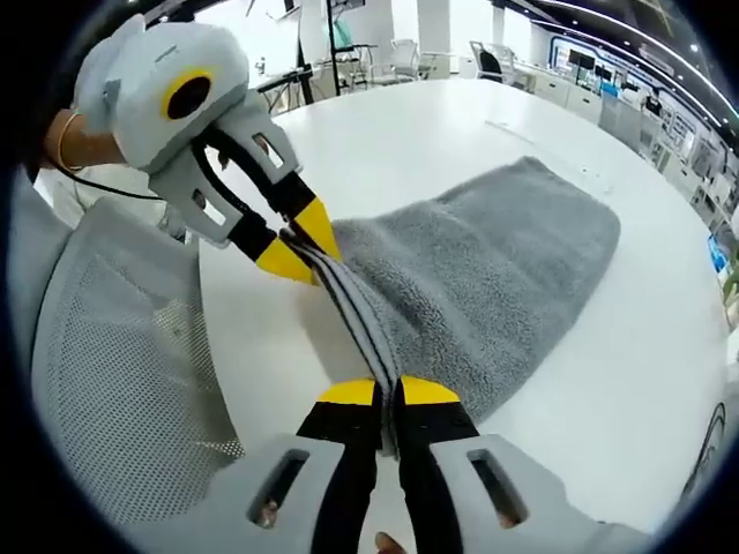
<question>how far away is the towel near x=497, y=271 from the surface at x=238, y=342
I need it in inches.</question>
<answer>8.8 in</answer>
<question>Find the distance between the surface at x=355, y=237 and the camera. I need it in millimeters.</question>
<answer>206 mm</answer>
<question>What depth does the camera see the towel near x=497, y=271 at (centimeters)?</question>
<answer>18.0 cm</answer>
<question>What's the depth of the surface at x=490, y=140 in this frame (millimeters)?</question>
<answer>361 mm</answer>
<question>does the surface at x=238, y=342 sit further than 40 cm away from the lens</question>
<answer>No</answer>
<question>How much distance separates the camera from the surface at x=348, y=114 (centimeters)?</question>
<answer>48.3 cm</answer>
